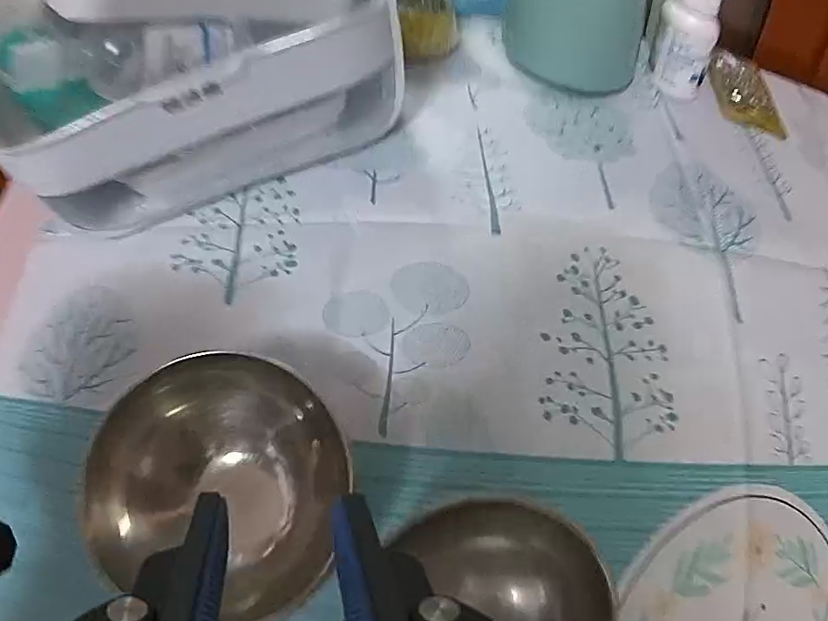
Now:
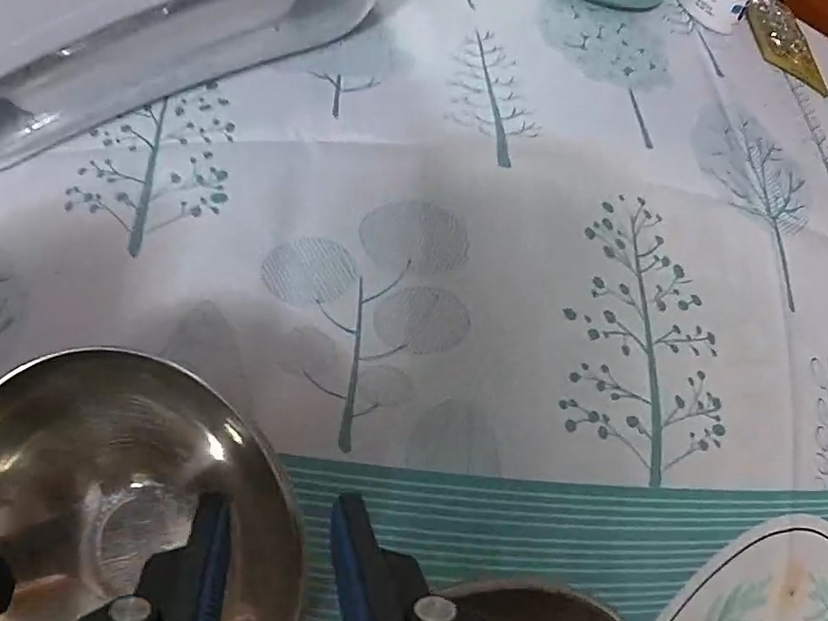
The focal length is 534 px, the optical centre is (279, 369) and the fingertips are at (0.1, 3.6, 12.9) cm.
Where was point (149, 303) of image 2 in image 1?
[239, 337]
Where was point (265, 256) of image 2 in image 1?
[324, 304]
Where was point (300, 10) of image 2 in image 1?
[344, 121]
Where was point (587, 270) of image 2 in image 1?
[559, 304]
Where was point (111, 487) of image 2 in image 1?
[212, 464]
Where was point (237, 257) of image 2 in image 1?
[304, 305]
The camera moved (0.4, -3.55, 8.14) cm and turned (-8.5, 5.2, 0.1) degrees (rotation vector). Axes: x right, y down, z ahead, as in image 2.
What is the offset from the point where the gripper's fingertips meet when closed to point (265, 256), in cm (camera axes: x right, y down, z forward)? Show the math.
In image 1: (324, 304)
Lens distortion: small
With the camera's turn undone = (324, 304) rotated by (8.5, -5.2, -0.1) degrees = (276, 222)
Shift in y = 222 - 256 = -34 px
Pixels from centre = 222 - 369 = -147 px
Depth = (focal length * move down - pixels from centre * move ahead) / shift = (534 * (-3.55) - (-147) * 8.14) / (-34) = (-1895.7 - (-1196.58)) / (-34) = -699.12 / (-34) = 20.6 cm
Right of the camera = (x - centre x) * depth / focal length = (265 - 279) * 20.6 / 534 = -0.5 cm
Down from the camera = (y - centre y) * depth / focal length = (256 - 369) * 20.6 / 534 = -4.4 cm
From the fingertips = (right, down, depth) - fingertips = (-0.5, -4.4, 20.6) - (0.1, 3.6, 12.9) = (-0.6, -8.0, 7.7) cm
If I closed now, would that point be between the fingertips? no
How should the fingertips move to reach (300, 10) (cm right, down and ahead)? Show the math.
In image 1: (344, 121)
Lens distortion: too large to triangulate
Depth ≈ 21.5 cm
Right of the camera ≈ 1.0 cm
Down from the camera ≈ -17.3 cm
From the fingertips = (right, down, depth) - fingertips = (1.0, -17.3, 21.5) - (0.1, 3.6, 12.9) = (0.9, -20.9, 8.6) cm
If I closed now, would that point be between the fingertips? no
